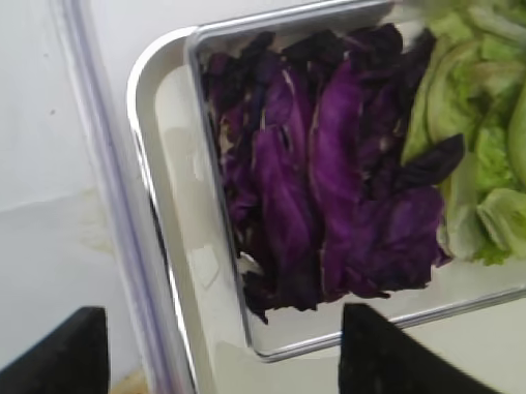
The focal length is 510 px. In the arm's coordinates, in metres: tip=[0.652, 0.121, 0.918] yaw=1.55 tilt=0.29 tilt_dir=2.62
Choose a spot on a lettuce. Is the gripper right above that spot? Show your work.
Lettuce: pixel (491, 156)
Spot straight below the gripper: (183, 250)
Error right in the picture ≈ 0.142 m
Error up in the picture ≈ 0.045 m
Picture right, in the arm's axes = (cos(yaw), sin(yaw)) = (cos(1.55), sin(1.55)) = (0.021, 1.000)
Picture up, in the arm's axes = (-sin(yaw), cos(yaw)) = (-1.000, 0.021)
Move = error right × picture right + error up × picture up = 0.142 × (0.021, 1.000) + 0.045 × (-1.000, 0.021) = (-0.042, 0.143) m
Target = tip + move = (0.652, 0.121) + (-0.042, 0.143) = (0.610, 0.264) m
Distance to move = √((-0.042)² + 0.143²) = 0.149 m
Lined up (within 0.02 m)? 0.149 ≥ 0.02, so no
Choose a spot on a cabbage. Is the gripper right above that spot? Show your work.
Cabbage: pixel (329, 208)
Spot straight below the gripper: (183, 250)
Error right in the picture ≈ 0.059 m
Error up in the picture ≈ 0.023 m
Picture right, in the arm's axes = (cos(yaw), sin(yaw)) = (cos(1.55), sin(1.55)) = (0.021, 1.000)
Picture up, in the arm's axes = (-sin(yaw), cos(yaw)) = (-1.000, 0.021)
Move = error right × picture right + error up × picture up = 0.059 × (0.021, 1.000) + 0.023 × (-1.000, 0.021) = (-0.022, 0.059) m
Target = tip + move = (0.652, 0.121) + (-0.022, 0.059) = (0.630, 0.180) m
Distance to move = √((-0.022)² + 0.059²) = 0.063 m
Lined up (within 0.02 m)? 0.063 ≥ 0.02, so no
